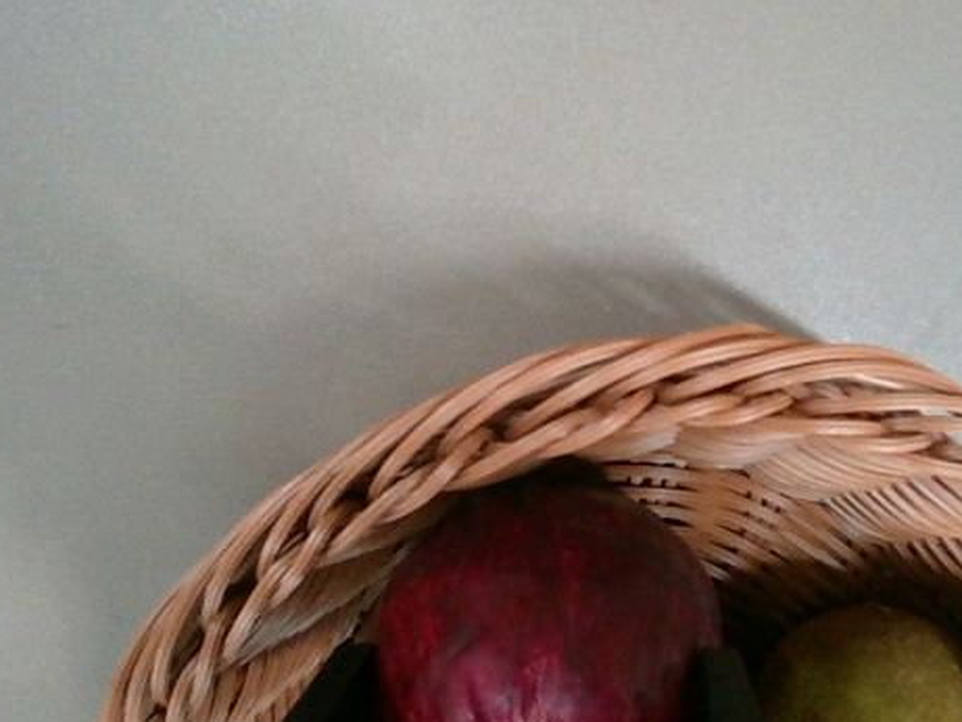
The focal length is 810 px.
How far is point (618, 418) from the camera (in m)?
0.134
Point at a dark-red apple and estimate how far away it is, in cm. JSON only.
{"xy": [539, 683], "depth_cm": 12.3}
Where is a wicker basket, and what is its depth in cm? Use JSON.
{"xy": [748, 399], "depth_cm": 14.1}
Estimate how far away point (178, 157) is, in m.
0.182
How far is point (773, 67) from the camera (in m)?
0.191
